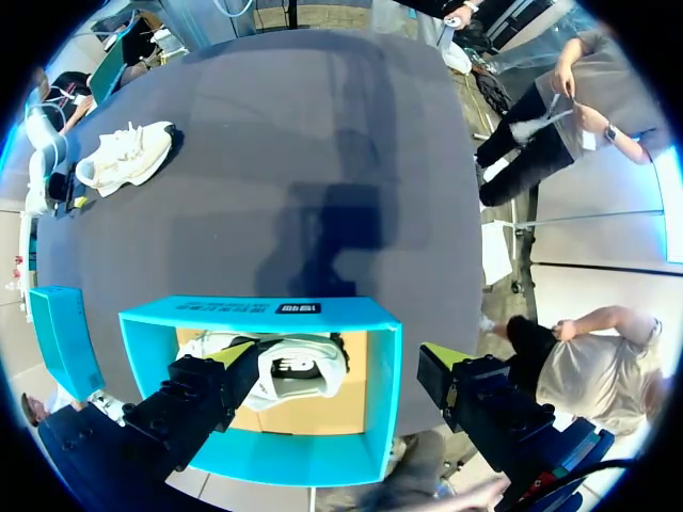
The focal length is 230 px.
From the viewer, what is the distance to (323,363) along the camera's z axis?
10.10 inches

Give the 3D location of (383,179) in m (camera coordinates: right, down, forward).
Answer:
(0.074, -0.137, 0.359)

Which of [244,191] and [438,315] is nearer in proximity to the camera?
[244,191]

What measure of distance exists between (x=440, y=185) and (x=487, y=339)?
1323mm

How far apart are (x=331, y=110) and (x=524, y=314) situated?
6.080 ft

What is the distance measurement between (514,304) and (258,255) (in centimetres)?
171.6

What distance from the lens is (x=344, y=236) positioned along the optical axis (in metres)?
0.355

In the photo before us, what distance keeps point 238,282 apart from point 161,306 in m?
0.136

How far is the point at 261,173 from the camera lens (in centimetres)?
34.0

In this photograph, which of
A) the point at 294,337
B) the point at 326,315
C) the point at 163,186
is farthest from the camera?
the point at 163,186

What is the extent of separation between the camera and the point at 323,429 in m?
0.356

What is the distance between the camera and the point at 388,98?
1.167ft

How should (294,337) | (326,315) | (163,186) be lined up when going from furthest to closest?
1. (163,186)
2. (294,337)
3. (326,315)

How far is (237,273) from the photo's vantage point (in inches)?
13.44

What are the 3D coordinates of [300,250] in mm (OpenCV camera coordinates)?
(-62, -17, 350)

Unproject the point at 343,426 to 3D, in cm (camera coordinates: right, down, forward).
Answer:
(0.6, 32.6, 35.9)

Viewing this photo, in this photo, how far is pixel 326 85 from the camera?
0.344 metres

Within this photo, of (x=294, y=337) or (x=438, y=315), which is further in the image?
(x=438, y=315)

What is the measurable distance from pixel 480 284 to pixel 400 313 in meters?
0.181

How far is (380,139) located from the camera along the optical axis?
1.170 ft

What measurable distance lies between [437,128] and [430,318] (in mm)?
371

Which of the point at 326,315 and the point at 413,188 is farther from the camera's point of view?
the point at 413,188

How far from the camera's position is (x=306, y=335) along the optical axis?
0.979 ft
